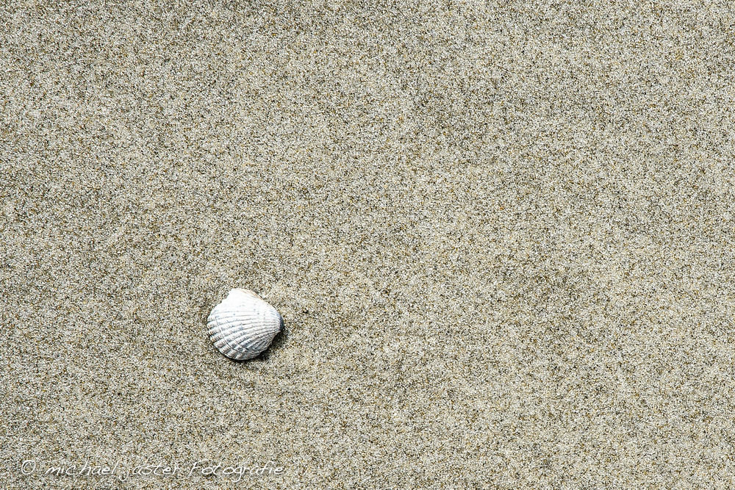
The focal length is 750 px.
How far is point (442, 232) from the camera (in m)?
0.326
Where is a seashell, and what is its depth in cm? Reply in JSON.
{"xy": [243, 325], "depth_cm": 31.6}
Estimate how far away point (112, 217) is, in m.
0.323
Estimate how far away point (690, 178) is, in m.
0.329
